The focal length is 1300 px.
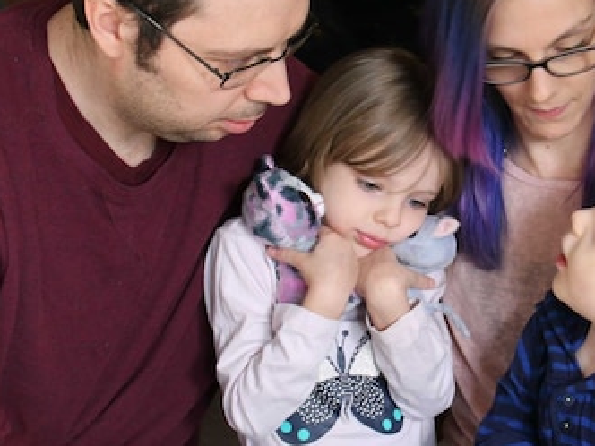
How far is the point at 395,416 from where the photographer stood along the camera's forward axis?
1512 mm

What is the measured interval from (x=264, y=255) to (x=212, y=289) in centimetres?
7

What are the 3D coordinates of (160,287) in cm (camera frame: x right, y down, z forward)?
(-15, 7, 146)

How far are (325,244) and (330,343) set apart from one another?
4.3 inches

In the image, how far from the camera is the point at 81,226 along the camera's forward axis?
136 centimetres

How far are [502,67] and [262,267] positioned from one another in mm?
350

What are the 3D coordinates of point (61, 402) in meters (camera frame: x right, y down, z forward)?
(-0.25, 0.19, 1.42)

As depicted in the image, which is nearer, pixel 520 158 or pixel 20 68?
pixel 20 68

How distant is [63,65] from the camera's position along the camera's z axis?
1.36 metres

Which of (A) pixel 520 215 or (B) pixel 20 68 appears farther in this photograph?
(A) pixel 520 215

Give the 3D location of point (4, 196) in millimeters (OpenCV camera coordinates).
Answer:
(-281, -26, 1269)

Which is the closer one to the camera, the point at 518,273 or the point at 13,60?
the point at 13,60

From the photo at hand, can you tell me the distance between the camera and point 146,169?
142cm

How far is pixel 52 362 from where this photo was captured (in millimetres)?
1390

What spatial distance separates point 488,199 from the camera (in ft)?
5.07

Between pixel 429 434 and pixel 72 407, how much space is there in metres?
0.43

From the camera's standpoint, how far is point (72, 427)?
4.74 feet

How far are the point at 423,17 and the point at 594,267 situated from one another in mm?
409

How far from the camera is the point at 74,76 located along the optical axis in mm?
1358

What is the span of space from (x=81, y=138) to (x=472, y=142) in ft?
1.45

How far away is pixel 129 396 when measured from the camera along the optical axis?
1.48 meters
